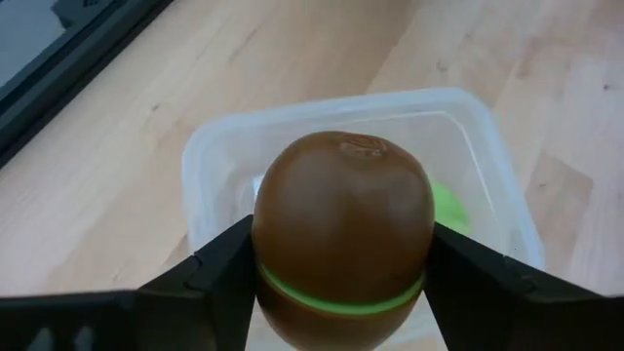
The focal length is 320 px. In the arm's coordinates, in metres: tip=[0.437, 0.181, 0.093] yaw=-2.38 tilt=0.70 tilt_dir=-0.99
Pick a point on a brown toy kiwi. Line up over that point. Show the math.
Brown toy kiwi: at (340, 229)
Going straight down, the gripper lands at: (343, 233)
Offset right in the image ≈ -0.008 m
Offset up in the image ≈ -0.004 m
Image right, in the arm's axes = (cos(yaw), sin(yaw)) = (cos(-2.38), sin(-2.38)) = (-0.724, -0.690)
Image up, in the arm's axes = (-sin(yaw), cos(yaw)) = (0.690, -0.724)
Move = offset right * image right + offset up * image up = -0.008 * (-0.724, -0.690) + (-0.004) * (0.690, -0.724) = (0.003, 0.008) m
New position = tip + move = (0.437, 0.181) + (0.003, 0.008) = (0.440, 0.189) m
Length of the move = sqrt(0.003^2 + 0.008^2) = 0.009 m
Lined up before the move (within 0.02 m)? 0.009 < 0.02, so yes
